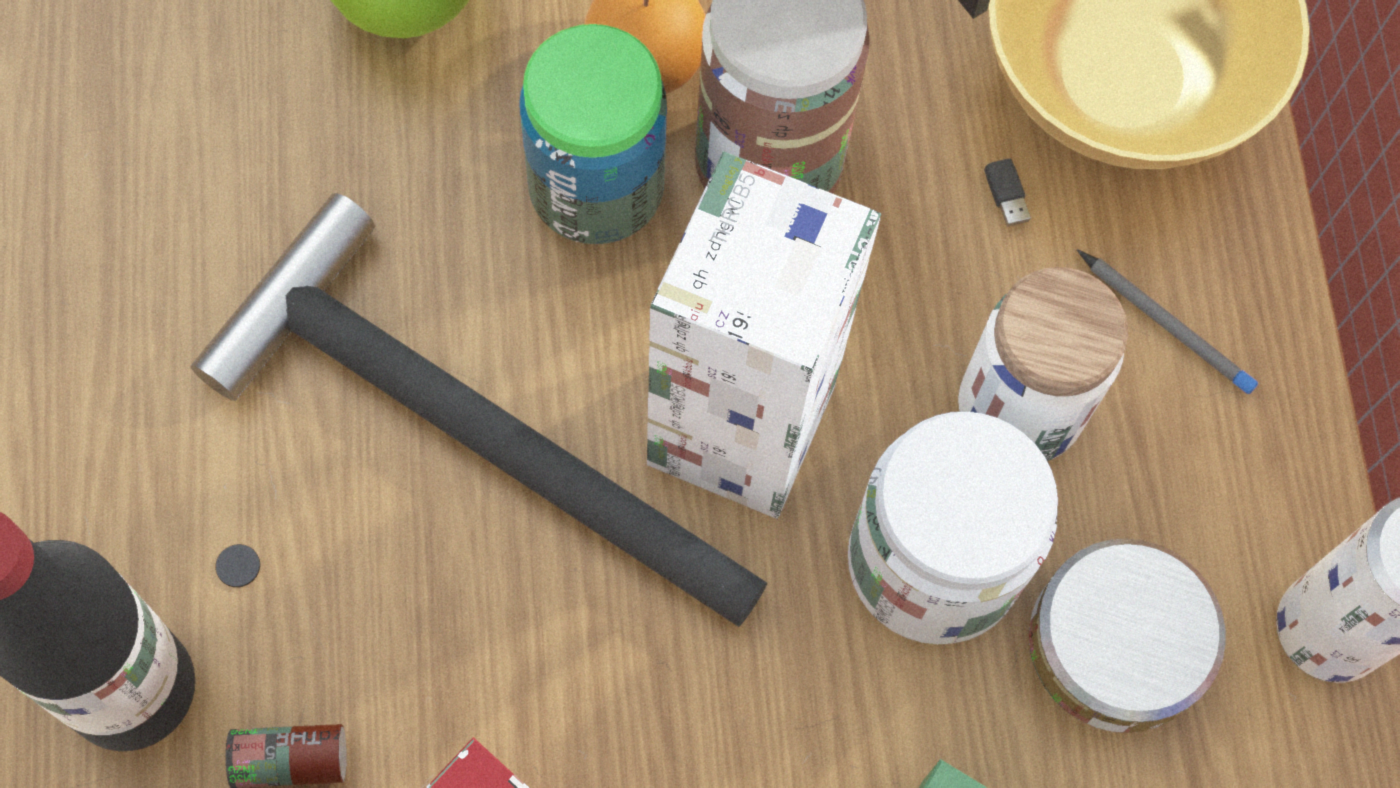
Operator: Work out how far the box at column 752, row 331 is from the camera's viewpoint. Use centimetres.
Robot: 78.7cm
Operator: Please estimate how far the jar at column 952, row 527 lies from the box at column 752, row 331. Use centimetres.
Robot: 14.0cm
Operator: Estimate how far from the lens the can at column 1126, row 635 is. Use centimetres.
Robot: 92.0cm
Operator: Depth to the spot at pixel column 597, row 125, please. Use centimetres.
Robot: 91.8cm
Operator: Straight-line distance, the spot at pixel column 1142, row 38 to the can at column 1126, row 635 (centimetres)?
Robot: 33.0cm
